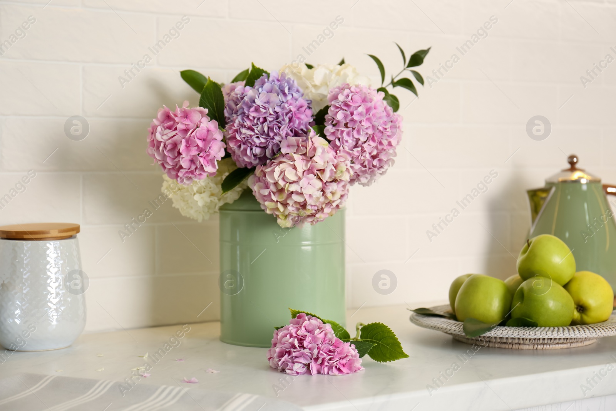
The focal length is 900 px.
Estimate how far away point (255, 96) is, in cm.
106.8
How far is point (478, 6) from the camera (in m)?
1.481
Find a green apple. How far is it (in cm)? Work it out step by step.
Pixel: (543, 302)
Endpoints: (514, 294), (573, 312)
Span in pixels = sqrt((573 - 514)^2 + (312 - 294)^2) = 62 px
True span: about 7.5 cm
Distance = focal length * true span / span in pixels = 900 * 7.5 / 62 = 108.9 cm
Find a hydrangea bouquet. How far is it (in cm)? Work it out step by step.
Pixel: (280, 138)
Endpoints: (154, 160), (415, 93)
Span in pixels = sqrt((415 - 154)^2 + (160 - 93)^2) = 269 px
True span: about 32.1 cm
Distance = focal length * true span / span in pixels = 900 * 32.1 / 269 = 107.4 cm
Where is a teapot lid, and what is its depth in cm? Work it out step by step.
Pixel: (573, 173)
Endpoints: (546, 179), (600, 177)
Span in pixels = sqrt((600 - 546)^2 + (179 - 177)^2) = 54 px
True span: about 8.3 cm
Distance = focal length * true span / span in pixels = 900 * 8.3 / 54 = 138.3 cm
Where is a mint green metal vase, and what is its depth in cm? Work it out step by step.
Pixel: (277, 271)
Endpoints: (221, 313), (343, 222)
Span in pixels = sqrt((343 - 221)^2 + (313 - 222)^2) = 152 px
True span: about 19.3 cm
Distance = focal length * true span / span in pixels = 900 * 19.3 / 152 = 114.3 cm
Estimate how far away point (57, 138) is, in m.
1.226
